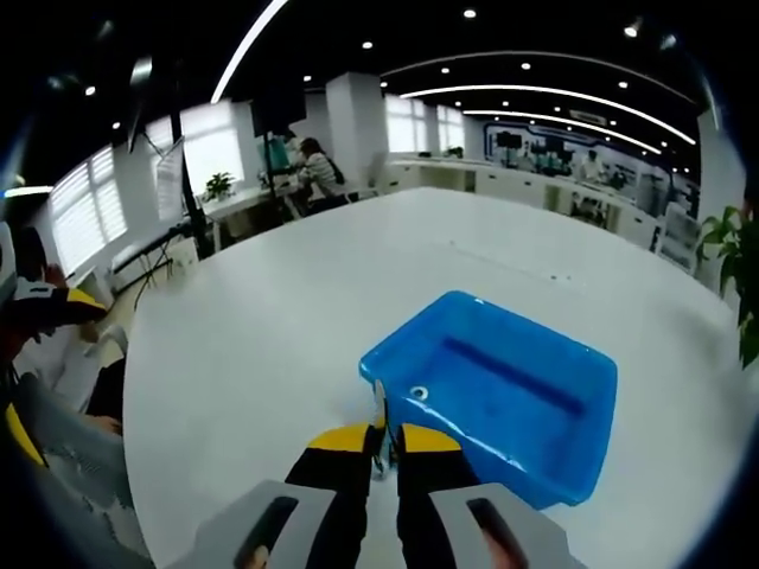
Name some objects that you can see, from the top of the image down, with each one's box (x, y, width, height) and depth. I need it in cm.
1. black monitor: [497, 132, 25, 17]; 385.5 cm
2. black monitor: [546, 136, 19, 17]; 336.1 cm
3. white desk: [383, 159, 278, 90]; 325.7 cm
4. green potted plant: [205, 172, 27, 28]; 215.9 cm
5. white desk: [203, 186, 92, 66]; 151.7 cm
6. blue plastic tray: [359, 292, 258, 217]; 16.8 cm
7. small white ring: [410, 385, 18, 16]; 19.5 cm

